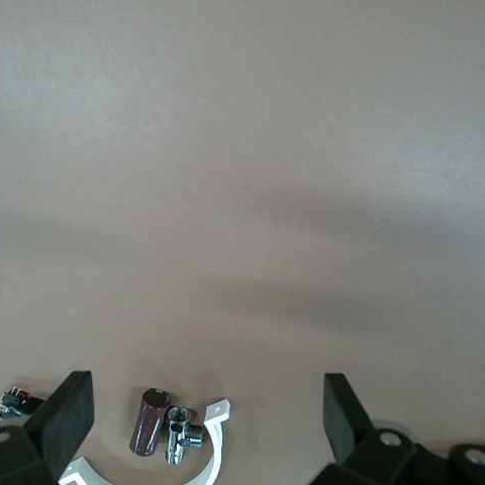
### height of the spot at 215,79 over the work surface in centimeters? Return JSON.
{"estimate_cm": 0.0}

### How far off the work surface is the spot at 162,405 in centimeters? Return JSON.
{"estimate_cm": 1.9}

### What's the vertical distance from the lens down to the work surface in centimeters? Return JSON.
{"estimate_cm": 36.2}

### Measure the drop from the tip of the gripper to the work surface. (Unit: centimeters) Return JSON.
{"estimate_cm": 21.7}

